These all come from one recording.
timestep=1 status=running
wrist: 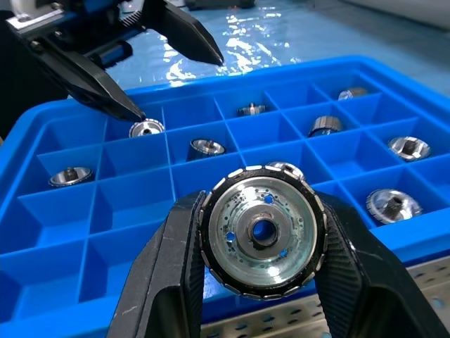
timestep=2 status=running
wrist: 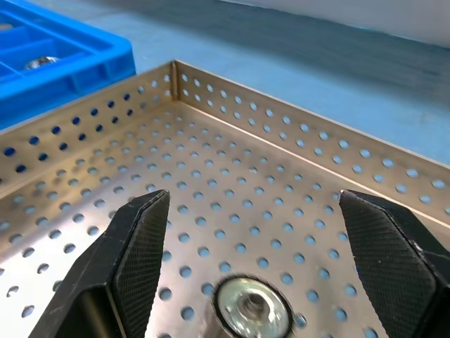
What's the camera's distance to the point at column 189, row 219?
17.7cm
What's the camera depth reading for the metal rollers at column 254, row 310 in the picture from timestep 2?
11.1cm
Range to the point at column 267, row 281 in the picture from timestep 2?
14.8cm
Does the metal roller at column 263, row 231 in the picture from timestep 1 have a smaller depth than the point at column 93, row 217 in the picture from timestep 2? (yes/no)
Yes
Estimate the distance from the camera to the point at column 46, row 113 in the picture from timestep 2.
18.1cm
